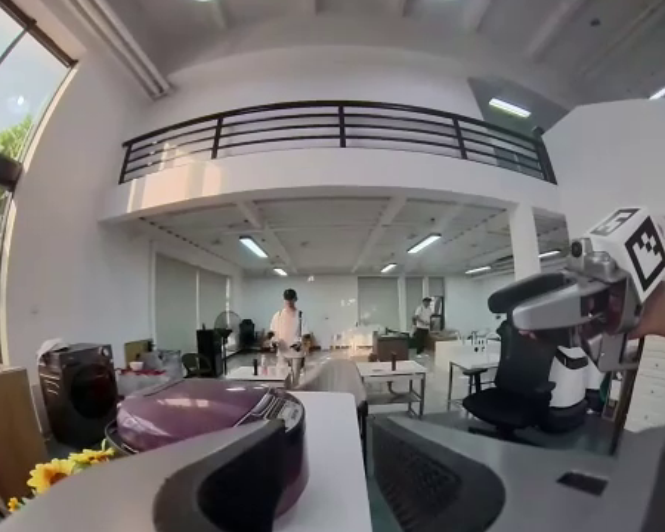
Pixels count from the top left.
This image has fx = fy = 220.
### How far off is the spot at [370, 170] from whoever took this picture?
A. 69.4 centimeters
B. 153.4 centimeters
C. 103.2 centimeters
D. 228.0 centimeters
D

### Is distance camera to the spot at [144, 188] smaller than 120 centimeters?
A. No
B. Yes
A

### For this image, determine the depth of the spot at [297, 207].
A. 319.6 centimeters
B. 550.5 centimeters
A

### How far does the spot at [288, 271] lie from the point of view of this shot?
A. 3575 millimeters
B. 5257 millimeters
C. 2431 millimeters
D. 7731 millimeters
B

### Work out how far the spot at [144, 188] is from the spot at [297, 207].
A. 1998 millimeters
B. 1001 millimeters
A

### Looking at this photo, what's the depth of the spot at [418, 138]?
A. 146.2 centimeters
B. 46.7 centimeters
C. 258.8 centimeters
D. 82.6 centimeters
C

